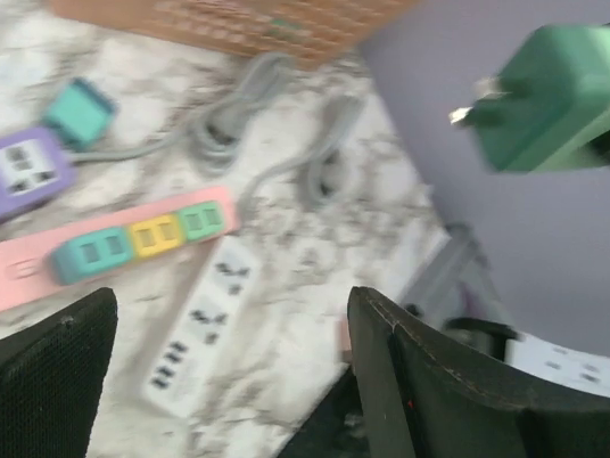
### hey, quick one: which side does the white power strip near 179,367 need to scoot toward to be centred horizontally in the picture?
A: left
B: right
B

### Along the camera's axes, how far is it from the white power strip near 179,367 to the small teal square plug near 79,115 in each of left/right, up/down and forward/back?
A: right: 7.7cm / down: 19.6cm / back: 0.5cm
B: right: 7.7cm / up: 19.6cm / back: 0.5cm
C: left: 7.7cm / up: 19.6cm / back: 0.5cm
D: left: 7.7cm / down: 19.6cm / back: 0.5cm
C

